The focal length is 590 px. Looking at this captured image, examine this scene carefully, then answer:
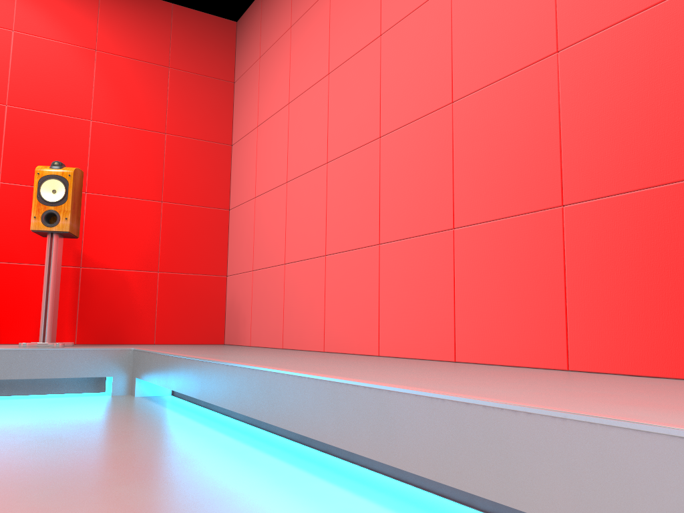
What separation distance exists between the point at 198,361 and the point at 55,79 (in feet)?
8.72

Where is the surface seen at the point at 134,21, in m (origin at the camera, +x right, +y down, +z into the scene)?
(-1.48, -1.68, 4.22)

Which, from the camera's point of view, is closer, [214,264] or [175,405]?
[175,405]

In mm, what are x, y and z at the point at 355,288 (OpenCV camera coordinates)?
(62, 155, 2829)

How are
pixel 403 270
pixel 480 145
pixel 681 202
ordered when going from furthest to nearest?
pixel 403 270 > pixel 480 145 > pixel 681 202

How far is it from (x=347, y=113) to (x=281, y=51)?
1085mm

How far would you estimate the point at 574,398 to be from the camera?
101 cm

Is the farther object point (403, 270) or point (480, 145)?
point (403, 270)

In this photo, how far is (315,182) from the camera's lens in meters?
3.27

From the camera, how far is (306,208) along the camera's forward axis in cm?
334

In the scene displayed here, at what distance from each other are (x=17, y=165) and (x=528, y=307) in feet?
10.9

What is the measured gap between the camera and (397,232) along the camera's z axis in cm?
257

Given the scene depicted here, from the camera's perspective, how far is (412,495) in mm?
1313

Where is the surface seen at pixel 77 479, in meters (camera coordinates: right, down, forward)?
(-0.63, 0.53, 1.41)

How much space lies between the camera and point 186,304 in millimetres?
4208

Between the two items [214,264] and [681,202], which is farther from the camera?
[214,264]

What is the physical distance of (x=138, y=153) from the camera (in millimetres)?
4145

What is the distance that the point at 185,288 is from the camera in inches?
166

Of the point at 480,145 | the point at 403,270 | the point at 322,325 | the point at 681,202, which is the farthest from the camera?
the point at 322,325

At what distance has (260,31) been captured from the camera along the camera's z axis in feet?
13.7

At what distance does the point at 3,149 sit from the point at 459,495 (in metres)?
3.61

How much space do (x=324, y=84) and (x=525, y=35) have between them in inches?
57.2

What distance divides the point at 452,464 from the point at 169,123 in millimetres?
3809
